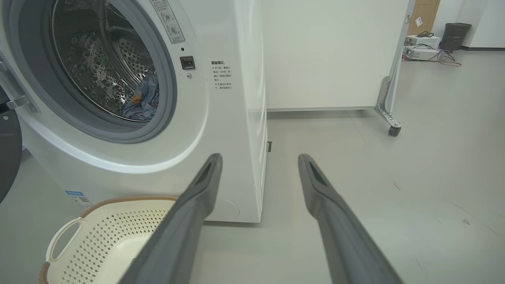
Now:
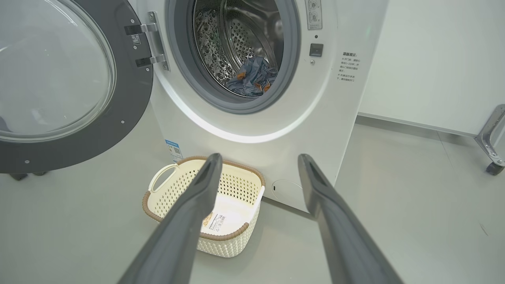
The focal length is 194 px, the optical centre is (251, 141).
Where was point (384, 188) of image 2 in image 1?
hidden
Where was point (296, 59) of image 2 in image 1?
[172, 75]
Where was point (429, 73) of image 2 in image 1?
[324, 62]
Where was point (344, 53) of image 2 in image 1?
[212, 62]
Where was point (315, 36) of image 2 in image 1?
[182, 49]
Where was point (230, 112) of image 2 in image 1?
[126, 143]
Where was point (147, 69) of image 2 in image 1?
[5, 117]
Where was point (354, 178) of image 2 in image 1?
[283, 172]
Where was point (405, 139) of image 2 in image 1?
[321, 123]
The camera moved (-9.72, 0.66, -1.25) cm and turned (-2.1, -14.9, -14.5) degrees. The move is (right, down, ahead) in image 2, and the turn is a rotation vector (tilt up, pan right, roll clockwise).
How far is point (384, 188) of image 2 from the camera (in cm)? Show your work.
Same point in image 1: hidden, so can't triangulate
Depth ≈ 65.5 cm
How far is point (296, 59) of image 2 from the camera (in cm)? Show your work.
Same point in image 1: (172, 75)
Lens distortion: small
With the camera's turn undone = (172, 75) rotated by (2.1, 14.9, 14.5) degrees = (244, 60)
Parallax in x = 244 − 296 = -52 px
Pixels from centre = 244 − 251 = -7 px
Depth = (focal length × move right − pixels from centre × move ahead) ÷ parallax = (194 × (-9.72) − (-7) × (-1.25)) ÷ (-52) = (-1885.68 − 8.75) ÷ (-52) = -1894.43 ÷ (-52) = 36.4 cm
